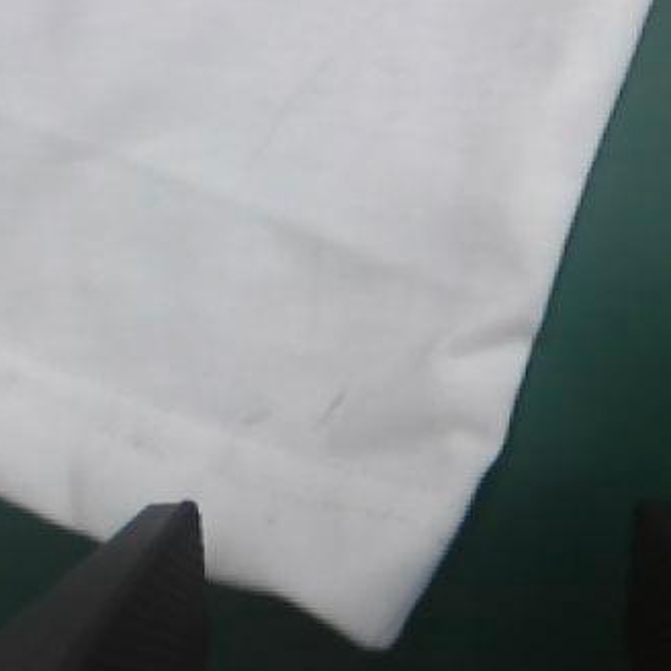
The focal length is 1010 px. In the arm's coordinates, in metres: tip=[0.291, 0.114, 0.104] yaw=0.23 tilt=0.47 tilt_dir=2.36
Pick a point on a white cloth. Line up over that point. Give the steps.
White cloth: pixel (164, 181)
Spot straight below the gripper: (454, 533)
Offset right in the picture ≈ -0.049 m
Offset up in the picture ≈ 0.054 m
Picture right, in the arm's axes = (cos(yaw), sin(yaw)) = (cos(0.23), sin(0.23)) = (0.974, 0.228)
Picture up, in the arm's axes = (-sin(yaw), cos(yaw)) = (-0.228, 0.974)
Move = offset right · picture right + offset up · picture up = -0.049 · (0.974, 0.228) + 0.054 · (-0.228, 0.974) = (-0.060, 0.041) m
New position = tip + move = (0.291, 0.114) + (-0.060, 0.041) = (0.231, 0.155) m
Distance to move = √((-0.060)² + 0.041²) = 0.073 m
Lined up before moving (within 0.02 m)? 0.073 ≥ 0.02, so no
